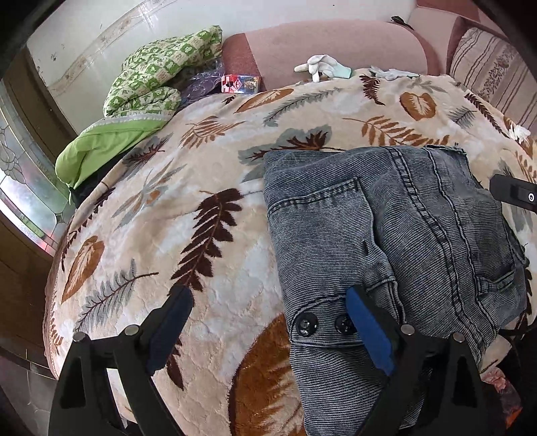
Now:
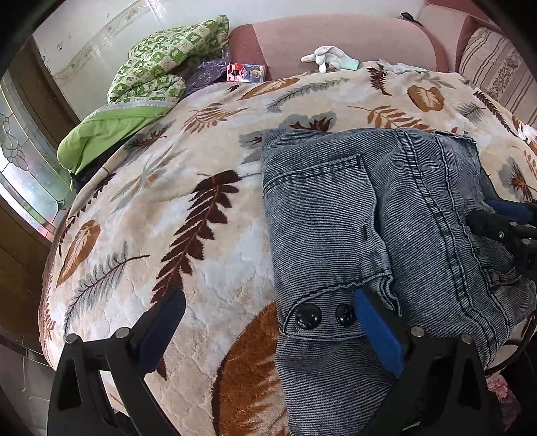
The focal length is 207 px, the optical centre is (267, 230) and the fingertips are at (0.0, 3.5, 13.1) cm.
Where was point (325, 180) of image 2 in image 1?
[326, 204]
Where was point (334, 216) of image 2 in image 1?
[335, 234]
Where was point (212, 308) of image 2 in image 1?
[225, 321]
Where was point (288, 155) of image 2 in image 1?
[290, 180]
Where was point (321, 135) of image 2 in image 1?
[320, 156]
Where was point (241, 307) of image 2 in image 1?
[251, 320]
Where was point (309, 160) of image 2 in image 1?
[311, 187]
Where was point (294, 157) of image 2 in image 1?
[296, 181]
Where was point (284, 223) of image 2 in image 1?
[288, 241]
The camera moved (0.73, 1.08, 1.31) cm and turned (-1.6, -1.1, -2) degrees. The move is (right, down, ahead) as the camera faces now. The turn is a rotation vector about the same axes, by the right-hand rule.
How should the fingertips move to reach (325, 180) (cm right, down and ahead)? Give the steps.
In image 1: (326, 204)
Lens distortion: small
Without the rotation = (326, 204) rotated by (1.6, 1.1, 2) degrees = (332, 200)
Disparity in y = 200 - 180 = 20 px
Pixels from centre = 200 - 230 = -30 px
Depth = (focal length * move down - pixels from centre * move ahead) / disparity = (207 * 1.08 - (-30) * 1.31) / 20 = (223.56 - (-39.3)) / 20 = 262.86 / 20 = 13.1 cm
Right of the camera ~ 3.9 cm
Down from the camera ~ -3.4 cm
From the fingertips = (right, down, depth) - fingertips = (3.9, -3.4, 13.1) - (0.0, 3.5, 13.1) = (3.9, -6.9, 0.0) cm
Between the fingers? no
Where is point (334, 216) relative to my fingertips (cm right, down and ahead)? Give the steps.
In image 1: (335, 234)
Lens distortion: too large to triangulate
Depth ~ 12.8 cm
Right of the camera ~ 4.3 cm
Down from the camera ~ -0.9 cm
From the fingertips = (right, down, depth) - fingertips = (4.3, -0.9, 12.8) - (0.0, 3.5, 13.1) = (4.3, -4.4, -0.3) cm
Between the fingers? no
